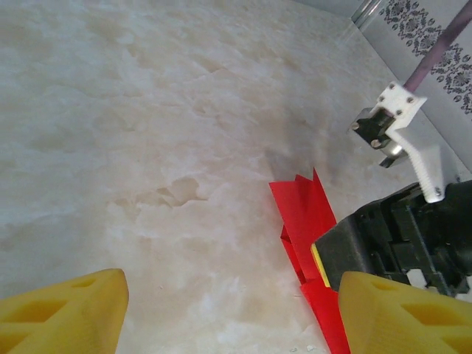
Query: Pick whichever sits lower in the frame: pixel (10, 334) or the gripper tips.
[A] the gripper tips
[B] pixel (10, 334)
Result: [B] pixel (10, 334)
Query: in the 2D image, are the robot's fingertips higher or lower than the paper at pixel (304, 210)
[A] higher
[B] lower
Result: [B] lower
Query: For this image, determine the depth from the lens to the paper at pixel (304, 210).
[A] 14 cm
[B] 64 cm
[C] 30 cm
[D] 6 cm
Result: [C] 30 cm
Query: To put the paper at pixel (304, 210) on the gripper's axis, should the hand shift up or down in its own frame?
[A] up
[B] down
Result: [B] down
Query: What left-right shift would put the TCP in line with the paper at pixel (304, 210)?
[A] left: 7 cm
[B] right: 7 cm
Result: [B] right: 7 cm
